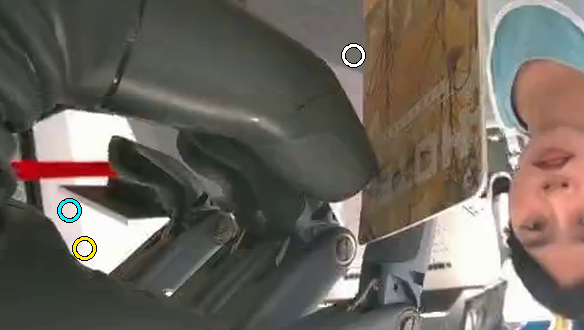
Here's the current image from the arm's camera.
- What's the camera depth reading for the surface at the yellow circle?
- The depth is 3.52 m.
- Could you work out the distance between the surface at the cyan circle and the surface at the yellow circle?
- Around 0.26 m.
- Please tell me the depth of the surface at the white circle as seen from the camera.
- 3.37 m.
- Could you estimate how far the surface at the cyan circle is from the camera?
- Roughly 3.56 m.
